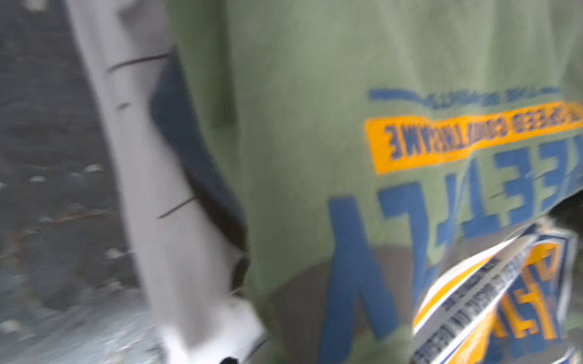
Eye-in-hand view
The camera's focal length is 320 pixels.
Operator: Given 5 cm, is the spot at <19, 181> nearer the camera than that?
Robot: nope
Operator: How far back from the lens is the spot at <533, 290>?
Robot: 15.7 cm
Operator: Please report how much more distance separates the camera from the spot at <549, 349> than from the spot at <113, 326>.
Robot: 3.3 cm
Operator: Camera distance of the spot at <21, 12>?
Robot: 10.1 cm
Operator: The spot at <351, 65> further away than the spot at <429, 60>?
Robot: nope
